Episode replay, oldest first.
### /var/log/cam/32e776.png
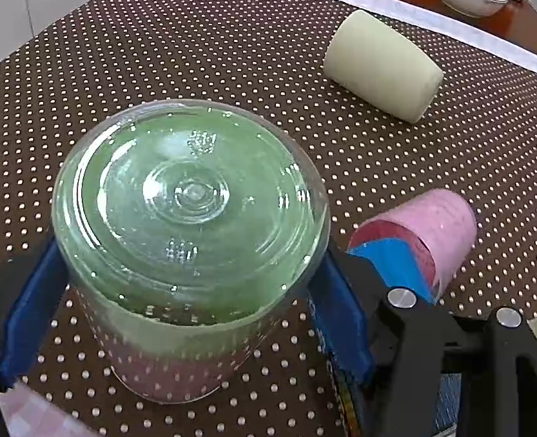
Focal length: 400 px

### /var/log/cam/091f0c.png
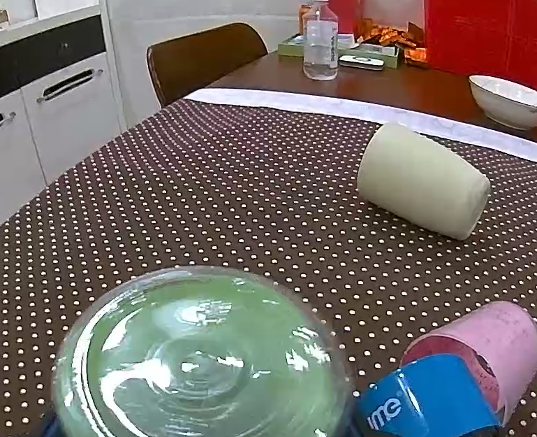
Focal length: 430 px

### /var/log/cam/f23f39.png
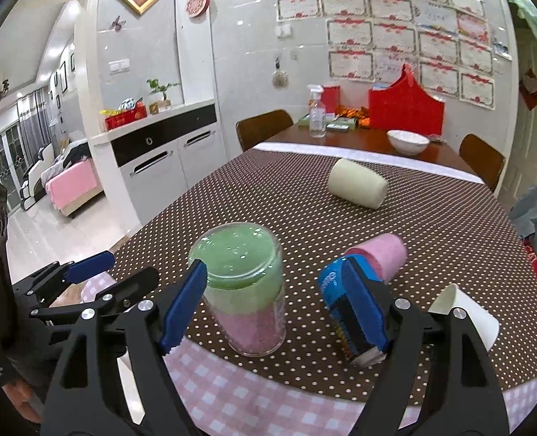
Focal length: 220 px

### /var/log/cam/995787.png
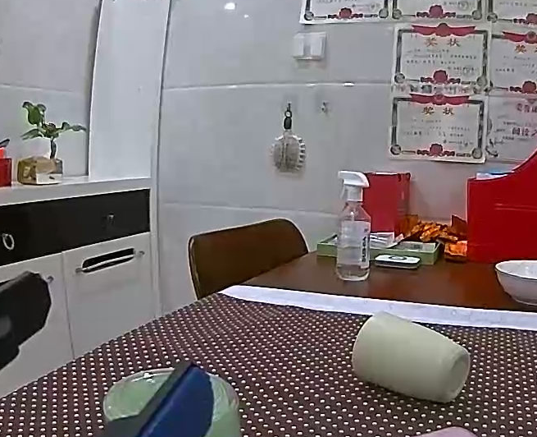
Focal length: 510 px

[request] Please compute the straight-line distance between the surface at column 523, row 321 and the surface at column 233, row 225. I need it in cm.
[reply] My estimate is 111.0 cm.
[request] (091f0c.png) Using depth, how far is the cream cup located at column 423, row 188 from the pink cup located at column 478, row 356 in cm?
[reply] 19.0 cm or so.
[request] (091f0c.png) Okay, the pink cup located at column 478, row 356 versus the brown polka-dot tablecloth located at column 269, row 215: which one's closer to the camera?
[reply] The nearer one is the pink cup.
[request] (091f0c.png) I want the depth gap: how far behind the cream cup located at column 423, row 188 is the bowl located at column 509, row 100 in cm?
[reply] It's 26.5 cm deeper.
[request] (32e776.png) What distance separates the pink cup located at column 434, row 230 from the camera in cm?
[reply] Roughly 21.8 cm from the viewpoint.
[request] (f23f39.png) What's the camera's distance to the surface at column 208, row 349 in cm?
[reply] The camera is 20.4 cm from the surface at column 208, row 349.
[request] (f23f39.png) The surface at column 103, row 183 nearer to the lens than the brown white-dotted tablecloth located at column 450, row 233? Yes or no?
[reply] no
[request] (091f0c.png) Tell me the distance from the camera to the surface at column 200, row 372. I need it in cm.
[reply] 8.7 cm or so.
